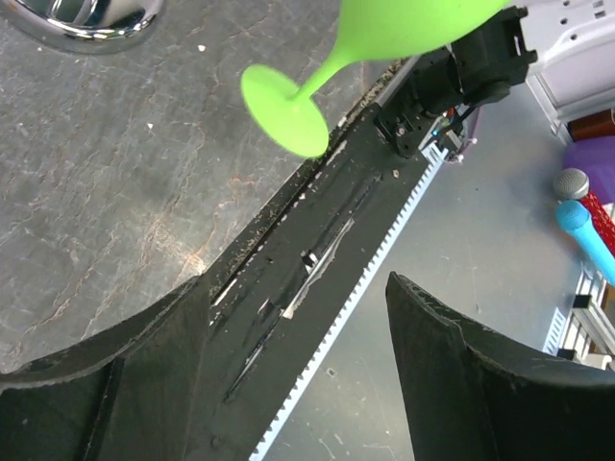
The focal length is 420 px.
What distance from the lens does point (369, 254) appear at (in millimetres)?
478

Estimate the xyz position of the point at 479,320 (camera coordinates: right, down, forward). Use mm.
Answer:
(236, 124, 570)

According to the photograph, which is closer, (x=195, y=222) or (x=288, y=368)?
(x=195, y=222)

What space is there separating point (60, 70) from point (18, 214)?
0.394 feet

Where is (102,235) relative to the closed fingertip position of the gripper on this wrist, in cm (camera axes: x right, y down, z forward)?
(-16.1, -1.5, 18.1)

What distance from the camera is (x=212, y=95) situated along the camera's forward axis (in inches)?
15.72

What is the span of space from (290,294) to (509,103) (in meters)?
0.525

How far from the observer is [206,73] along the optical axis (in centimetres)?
39.8

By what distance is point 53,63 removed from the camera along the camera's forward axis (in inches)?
12.83

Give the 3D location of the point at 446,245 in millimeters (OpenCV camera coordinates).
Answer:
(184, 20, 553)

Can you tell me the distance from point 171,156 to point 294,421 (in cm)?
27.4

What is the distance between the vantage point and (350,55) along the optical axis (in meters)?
0.232

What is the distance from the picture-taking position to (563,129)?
0.783 m

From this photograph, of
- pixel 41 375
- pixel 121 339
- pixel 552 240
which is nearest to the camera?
pixel 41 375

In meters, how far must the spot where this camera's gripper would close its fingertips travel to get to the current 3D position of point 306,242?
0.284

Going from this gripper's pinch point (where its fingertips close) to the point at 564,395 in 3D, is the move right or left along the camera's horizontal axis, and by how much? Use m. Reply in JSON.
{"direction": "right", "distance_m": 0.034}

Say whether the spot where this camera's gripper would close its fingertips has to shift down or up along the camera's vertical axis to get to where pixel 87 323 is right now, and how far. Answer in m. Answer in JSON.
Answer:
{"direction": "down", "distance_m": 0.052}

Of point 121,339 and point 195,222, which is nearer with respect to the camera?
point 121,339

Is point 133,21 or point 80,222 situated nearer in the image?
point 80,222

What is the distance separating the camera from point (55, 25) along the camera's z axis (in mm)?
322

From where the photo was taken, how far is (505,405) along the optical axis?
6.4 cm

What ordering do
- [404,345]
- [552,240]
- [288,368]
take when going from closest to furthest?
[404,345] → [288,368] → [552,240]

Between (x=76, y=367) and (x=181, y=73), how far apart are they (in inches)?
14.31

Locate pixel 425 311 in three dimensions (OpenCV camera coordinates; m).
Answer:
(0.030, 0.021, 0.107)

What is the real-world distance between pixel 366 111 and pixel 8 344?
0.422 m

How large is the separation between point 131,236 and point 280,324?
0.522 ft

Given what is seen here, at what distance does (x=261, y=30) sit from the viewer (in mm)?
439
